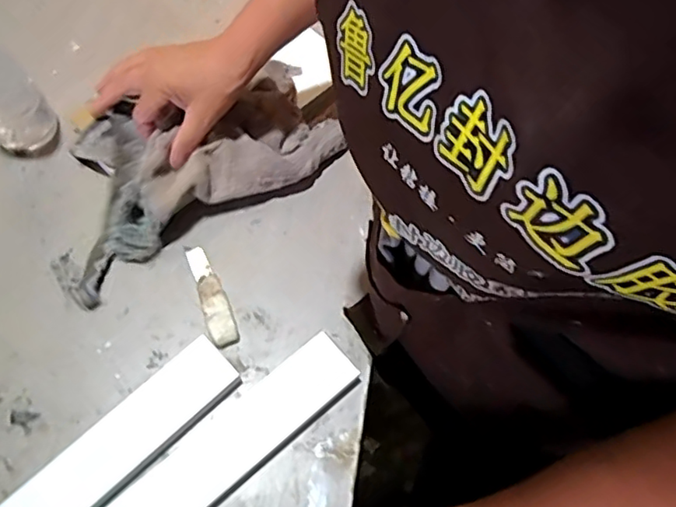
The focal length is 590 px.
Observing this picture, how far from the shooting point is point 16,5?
0.66 m

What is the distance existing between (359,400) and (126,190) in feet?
0.95

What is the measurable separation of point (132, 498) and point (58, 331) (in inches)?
6.57

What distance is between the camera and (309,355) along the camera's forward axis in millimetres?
501

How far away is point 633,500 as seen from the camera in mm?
327

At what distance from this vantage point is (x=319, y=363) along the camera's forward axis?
1.637 ft

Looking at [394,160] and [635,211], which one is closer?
[635,211]

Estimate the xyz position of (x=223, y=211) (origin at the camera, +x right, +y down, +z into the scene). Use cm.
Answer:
(-11.2, -4.1, 57.1)

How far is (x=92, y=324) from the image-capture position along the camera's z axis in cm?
51.6

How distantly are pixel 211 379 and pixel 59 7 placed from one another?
495 millimetres

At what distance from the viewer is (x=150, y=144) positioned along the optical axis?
21.24 inches

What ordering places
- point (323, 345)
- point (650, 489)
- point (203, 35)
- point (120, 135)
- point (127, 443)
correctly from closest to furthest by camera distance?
1. point (650, 489)
2. point (127, 443)
3. point (323, 345)
4. point (120, 135)
5. point (203, 35)

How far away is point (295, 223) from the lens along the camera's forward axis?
577 millimetres

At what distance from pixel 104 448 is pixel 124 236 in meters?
0.19

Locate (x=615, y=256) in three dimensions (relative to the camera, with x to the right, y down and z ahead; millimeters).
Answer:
(94, 1, 208)

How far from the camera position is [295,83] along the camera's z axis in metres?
0.64

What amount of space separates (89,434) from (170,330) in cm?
10.9

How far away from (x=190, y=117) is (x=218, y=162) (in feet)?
0.16

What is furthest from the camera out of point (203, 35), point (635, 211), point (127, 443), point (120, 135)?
point (203, 35)

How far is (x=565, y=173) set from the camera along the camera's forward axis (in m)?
0.20

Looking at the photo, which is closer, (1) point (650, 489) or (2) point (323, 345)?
(1) point (650, 489)

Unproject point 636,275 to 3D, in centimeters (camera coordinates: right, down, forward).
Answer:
(10.2, 0.8, 21.1)
